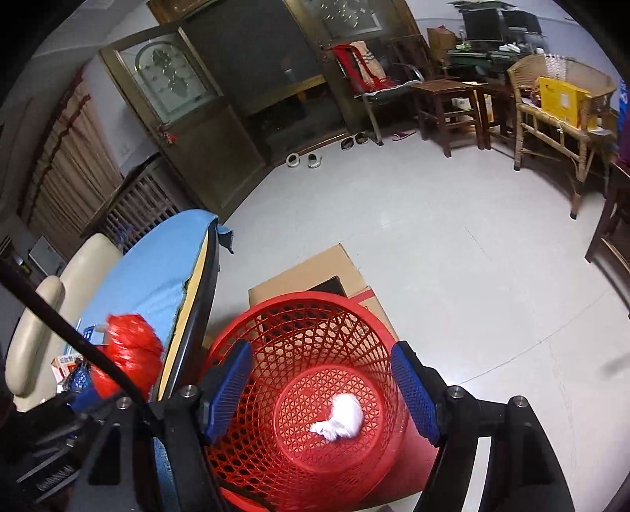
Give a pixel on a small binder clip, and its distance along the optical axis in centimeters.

Not in view.

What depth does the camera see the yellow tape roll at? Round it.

No yellow tape roll in view.

Is a white wad visible? True or false?

True.

